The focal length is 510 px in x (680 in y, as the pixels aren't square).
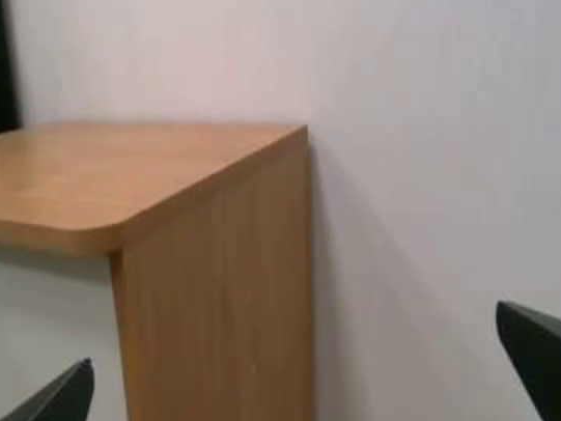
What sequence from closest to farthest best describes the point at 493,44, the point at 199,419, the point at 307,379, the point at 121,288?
the point at 121,288, the point at 199,419, the point at 493,44, the point at 307,379

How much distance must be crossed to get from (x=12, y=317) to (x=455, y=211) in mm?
416

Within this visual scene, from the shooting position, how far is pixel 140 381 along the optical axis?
324 mm

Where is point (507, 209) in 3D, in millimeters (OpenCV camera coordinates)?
(224, 0, 504)

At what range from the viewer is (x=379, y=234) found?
563 millimetres

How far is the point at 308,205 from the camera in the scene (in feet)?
1.914

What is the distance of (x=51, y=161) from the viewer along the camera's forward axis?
470mm

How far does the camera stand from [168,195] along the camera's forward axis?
342 millimetres

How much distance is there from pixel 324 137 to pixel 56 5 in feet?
1.343

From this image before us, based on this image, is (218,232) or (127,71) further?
(127,71)

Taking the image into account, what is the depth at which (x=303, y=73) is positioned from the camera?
568 mm

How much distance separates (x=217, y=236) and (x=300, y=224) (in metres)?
0.176

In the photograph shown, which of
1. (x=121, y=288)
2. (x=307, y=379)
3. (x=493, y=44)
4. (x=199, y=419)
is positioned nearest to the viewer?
(x=121, y=288)

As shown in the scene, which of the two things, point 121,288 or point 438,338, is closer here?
point 121,288

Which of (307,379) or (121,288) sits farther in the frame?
(307,379)

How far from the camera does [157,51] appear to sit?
0.642 metres

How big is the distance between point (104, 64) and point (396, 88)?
0.393 meters

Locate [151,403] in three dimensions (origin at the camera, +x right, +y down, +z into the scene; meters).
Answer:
(-0.089, 0.100, 0.335)

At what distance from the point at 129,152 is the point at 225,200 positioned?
0.129 metres

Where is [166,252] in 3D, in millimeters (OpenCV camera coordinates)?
(-79, 22, 342)

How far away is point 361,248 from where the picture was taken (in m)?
0.575

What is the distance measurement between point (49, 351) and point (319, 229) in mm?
332

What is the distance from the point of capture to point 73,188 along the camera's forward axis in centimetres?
36.8
